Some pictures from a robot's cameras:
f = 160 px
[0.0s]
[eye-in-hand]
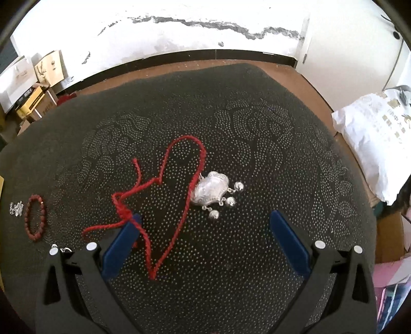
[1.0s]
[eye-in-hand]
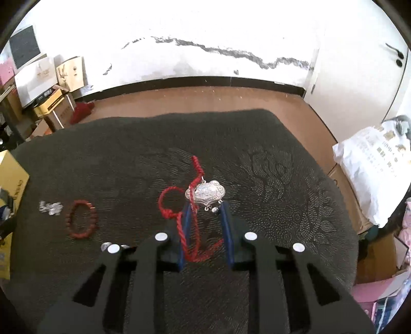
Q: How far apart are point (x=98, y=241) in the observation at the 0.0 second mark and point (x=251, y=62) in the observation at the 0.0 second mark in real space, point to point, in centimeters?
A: Straight line: 154.0 centimetres.
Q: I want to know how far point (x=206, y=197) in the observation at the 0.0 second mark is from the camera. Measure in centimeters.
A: Somewhere near 11.5 centimetres.
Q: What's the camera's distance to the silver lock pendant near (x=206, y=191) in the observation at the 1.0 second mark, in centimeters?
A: I'd estimate 12.5 centimetres.
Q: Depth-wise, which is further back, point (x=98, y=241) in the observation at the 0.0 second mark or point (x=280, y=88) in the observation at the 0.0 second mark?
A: Point (x=280, y=88) in the observation at the 0.0 second mark.
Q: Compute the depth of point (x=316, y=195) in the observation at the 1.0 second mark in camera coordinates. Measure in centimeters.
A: That's 19.8 centimetres.
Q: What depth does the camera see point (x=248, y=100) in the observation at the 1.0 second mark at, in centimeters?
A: About 119.7 centimetres.
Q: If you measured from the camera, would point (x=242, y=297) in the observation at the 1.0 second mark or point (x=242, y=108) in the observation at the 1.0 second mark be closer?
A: The nearer one is point (x=242, y=297) in the observation at the 1.0 second mark.
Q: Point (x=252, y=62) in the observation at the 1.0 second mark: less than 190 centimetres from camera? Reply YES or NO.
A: YES
